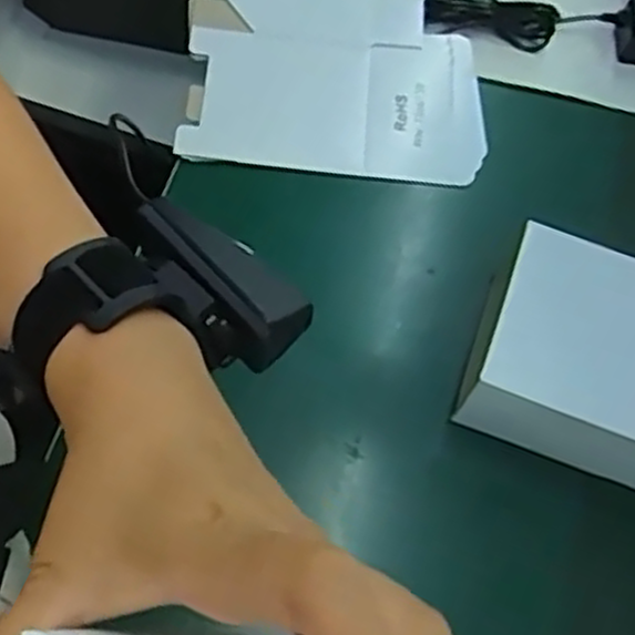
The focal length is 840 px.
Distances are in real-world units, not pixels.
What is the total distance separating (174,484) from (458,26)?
46.4cm

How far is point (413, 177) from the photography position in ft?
1.774

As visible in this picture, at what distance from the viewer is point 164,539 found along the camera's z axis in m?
0.207

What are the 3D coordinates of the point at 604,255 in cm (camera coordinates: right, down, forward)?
(14.8, -3.3, 46.2)

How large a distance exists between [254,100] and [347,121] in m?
0.062

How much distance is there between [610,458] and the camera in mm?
444

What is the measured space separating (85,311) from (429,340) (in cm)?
27.5

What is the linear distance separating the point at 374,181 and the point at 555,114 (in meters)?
0.139

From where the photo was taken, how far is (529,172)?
1.829ft

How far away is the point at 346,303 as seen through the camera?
501 mm

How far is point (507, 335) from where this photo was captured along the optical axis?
0.425 metres

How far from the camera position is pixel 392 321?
0.496m

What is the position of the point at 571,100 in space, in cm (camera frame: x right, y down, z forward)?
(16.6, -14.6, 58.2)

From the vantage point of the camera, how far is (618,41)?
601mm

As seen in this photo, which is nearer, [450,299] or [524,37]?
[450,299]

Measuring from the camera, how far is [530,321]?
1.425 ft

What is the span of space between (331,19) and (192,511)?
1.429 feet

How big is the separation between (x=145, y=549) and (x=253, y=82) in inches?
15.78

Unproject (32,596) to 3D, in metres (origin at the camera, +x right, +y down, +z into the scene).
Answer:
(-0.074, 0.073, 0.213)
